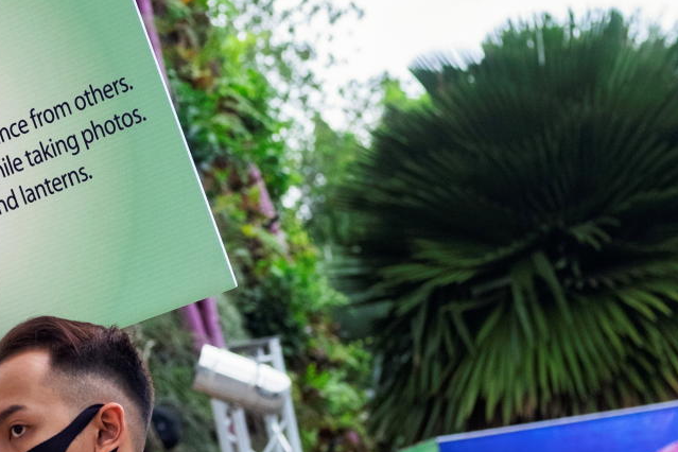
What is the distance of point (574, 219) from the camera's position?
9.57 m

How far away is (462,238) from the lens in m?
9.77

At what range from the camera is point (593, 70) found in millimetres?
9760

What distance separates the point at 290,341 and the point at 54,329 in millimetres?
11037

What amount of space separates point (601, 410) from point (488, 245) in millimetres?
1278

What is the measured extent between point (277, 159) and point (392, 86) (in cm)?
1624

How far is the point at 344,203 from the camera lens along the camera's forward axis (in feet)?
33.5

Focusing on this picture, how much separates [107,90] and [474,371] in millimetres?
7281

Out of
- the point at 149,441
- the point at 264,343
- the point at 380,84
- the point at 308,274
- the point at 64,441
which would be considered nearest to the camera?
the point at 64,441

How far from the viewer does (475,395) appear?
9306 mm

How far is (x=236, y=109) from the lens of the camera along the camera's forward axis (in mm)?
13253

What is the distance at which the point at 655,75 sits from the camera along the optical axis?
9658mm

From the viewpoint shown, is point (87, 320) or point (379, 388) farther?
point (379, 388)

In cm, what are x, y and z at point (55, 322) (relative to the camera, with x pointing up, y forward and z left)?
(-14, 212, 42)

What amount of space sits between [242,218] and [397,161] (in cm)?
310

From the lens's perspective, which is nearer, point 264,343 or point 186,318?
point 264,343

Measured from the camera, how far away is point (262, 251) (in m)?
13.1

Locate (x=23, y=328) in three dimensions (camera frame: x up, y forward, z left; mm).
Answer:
(-151, 2109, 463)

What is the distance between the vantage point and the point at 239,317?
1251 cm

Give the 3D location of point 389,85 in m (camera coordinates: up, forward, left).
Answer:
(2.83, 29.50, -1.02)

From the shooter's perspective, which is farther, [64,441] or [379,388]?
[379,388]

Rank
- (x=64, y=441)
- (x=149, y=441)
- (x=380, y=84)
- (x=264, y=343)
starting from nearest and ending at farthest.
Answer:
(x=64, y=441)
(x=264, y=343)
(x=149, y=441)
(x=380, y=84)

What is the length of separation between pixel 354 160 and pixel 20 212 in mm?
8013
